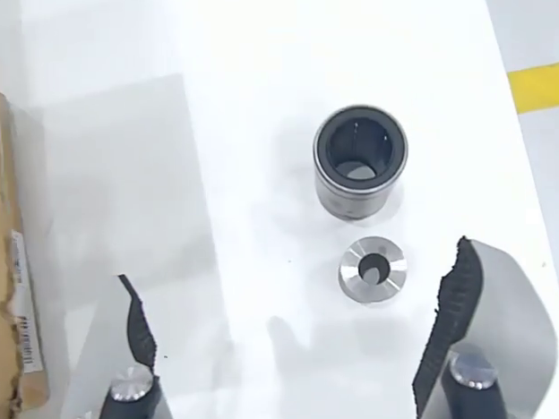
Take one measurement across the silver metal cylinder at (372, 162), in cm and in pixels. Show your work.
Physical size ≈ 5.0 cm
Edge pixels: (314, 162), (405, 162)
Size in pixels = 405 - 314 = 91 px
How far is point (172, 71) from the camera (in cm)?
31.6
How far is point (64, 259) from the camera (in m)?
0.306
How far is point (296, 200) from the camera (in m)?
0.302
